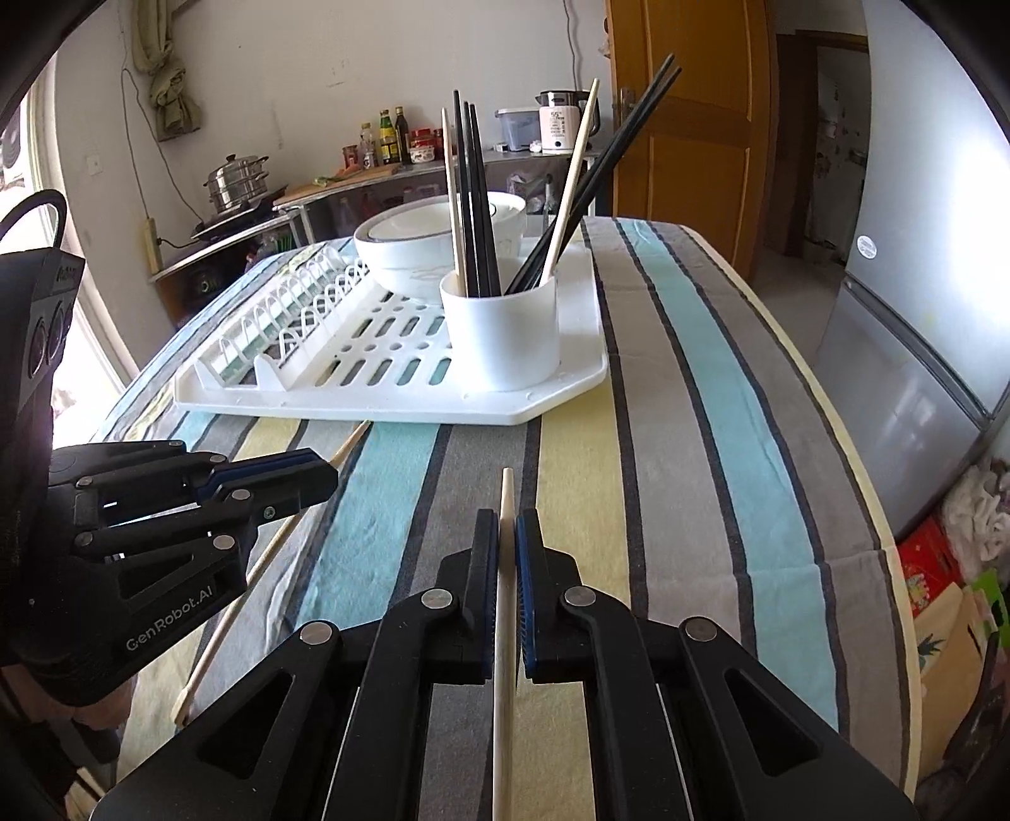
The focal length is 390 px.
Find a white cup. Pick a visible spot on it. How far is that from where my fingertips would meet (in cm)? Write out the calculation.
Where the fingertips would meet: pixel (504, 531), depth ≈ 12.9 cm
White cup: pixel (506, 340), depth ≈ 20.6 cm
Forward = object depth − fingertip depth = 20.6 − 12.9 = 7.7 cm
Right of the fingertips ≈ 0.2 cm
Down from the fingertips ≈ -8.1 cm
Total distance = √(forward² + right² + down²) = √(7.7² + 0.2² + (-8.1)²) = 11.2 cm
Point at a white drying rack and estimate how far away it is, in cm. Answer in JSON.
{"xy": [320, 343], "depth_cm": 29.7}
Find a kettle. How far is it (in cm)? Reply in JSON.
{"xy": [562, 109], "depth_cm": 94.0}
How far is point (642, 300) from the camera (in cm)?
32.1
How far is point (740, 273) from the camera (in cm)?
153.3
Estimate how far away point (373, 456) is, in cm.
21.6
